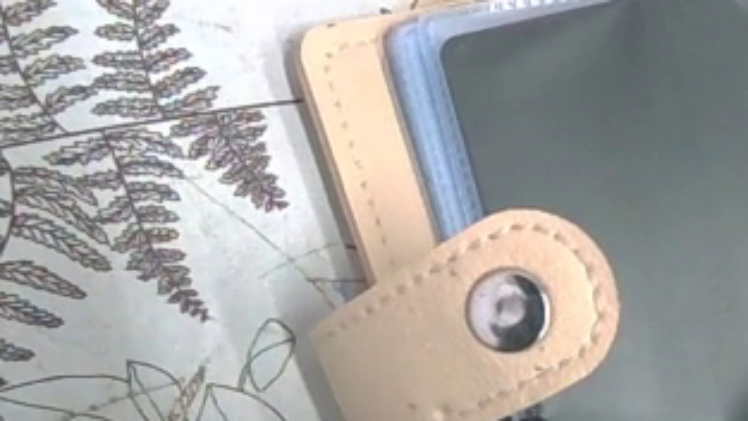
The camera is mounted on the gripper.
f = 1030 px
Suppose the metal snap is dragged straight away from the grey card near (620, 99). Which way does it move in the camera's view, right or left?
left

If the metal snap and the grey card near (620, 99) were packed into a tray keeping their left-to-right order from the photo, which end would the metal snap go in, left or right?
left

